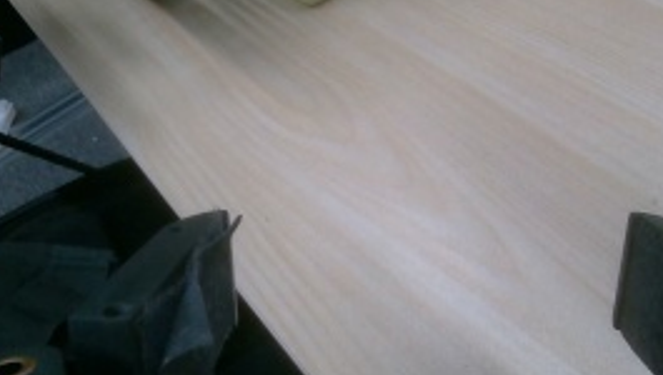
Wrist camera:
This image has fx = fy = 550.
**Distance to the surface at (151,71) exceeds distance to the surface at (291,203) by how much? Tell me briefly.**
Close to 2.5 in.

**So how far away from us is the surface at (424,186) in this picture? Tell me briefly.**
Looks like 7.0 in.

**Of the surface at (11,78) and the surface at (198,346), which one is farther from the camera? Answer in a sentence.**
The surface at (11,78), it's more distant.

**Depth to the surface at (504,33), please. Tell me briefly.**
Approximately 8.4 in.

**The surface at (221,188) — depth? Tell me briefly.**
Depth: 7.7 in.

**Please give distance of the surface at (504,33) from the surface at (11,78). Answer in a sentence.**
I'd say 54.7 in.

